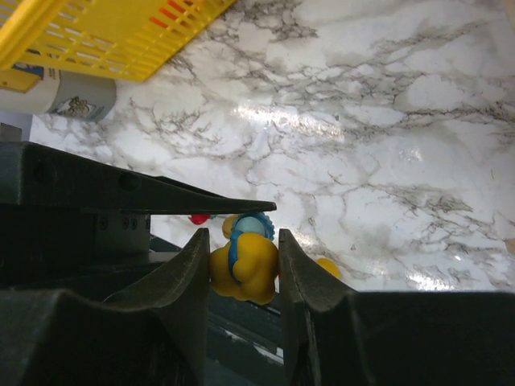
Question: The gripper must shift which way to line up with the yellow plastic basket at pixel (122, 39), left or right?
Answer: Left, as far as I can tell.

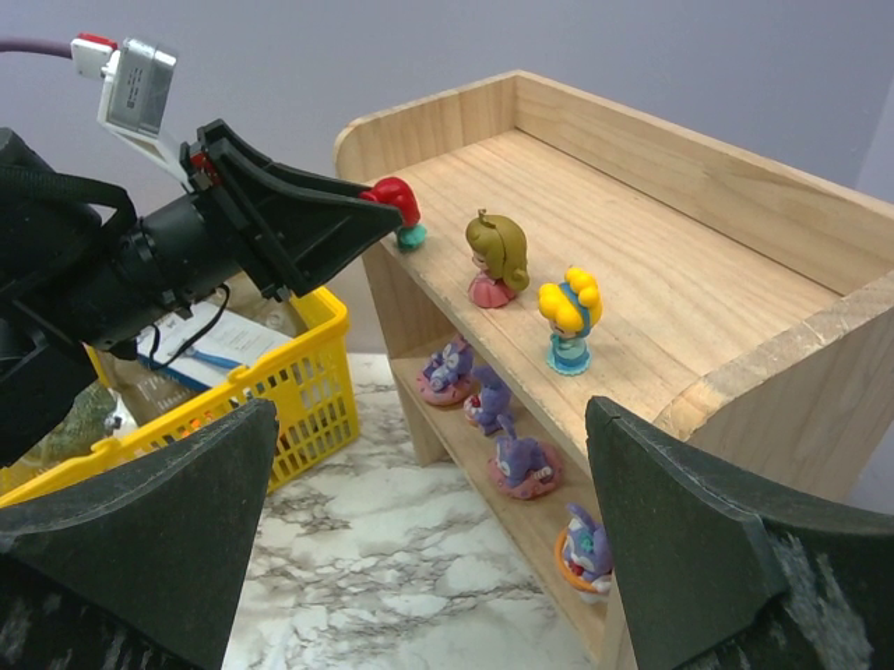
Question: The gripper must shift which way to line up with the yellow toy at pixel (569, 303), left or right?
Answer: Right, as far as I can tell.

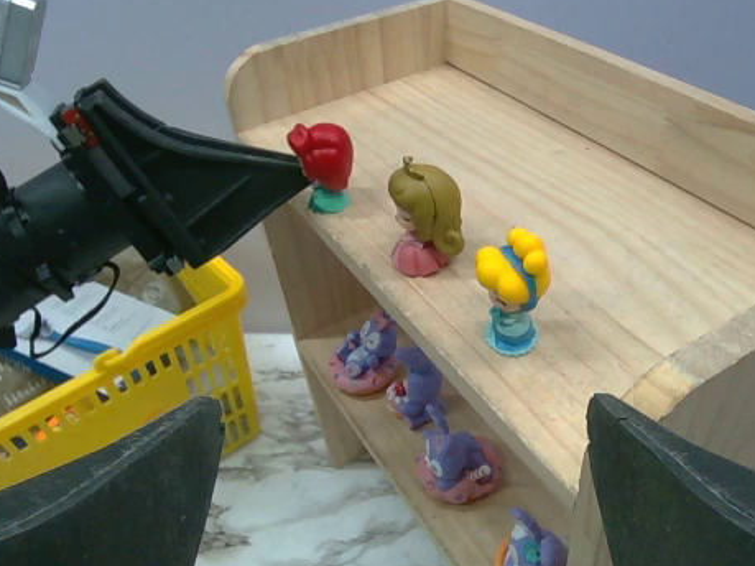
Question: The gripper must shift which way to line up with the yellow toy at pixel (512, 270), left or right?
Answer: Right, as far as I can tell.

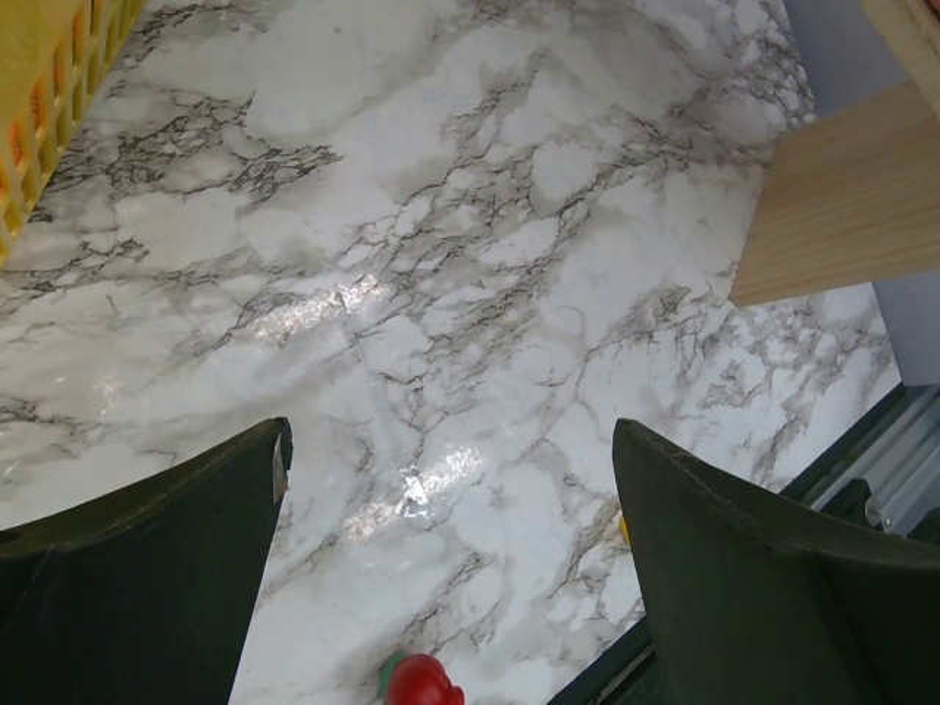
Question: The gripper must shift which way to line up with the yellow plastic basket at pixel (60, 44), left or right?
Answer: Left, as far as I can tell.

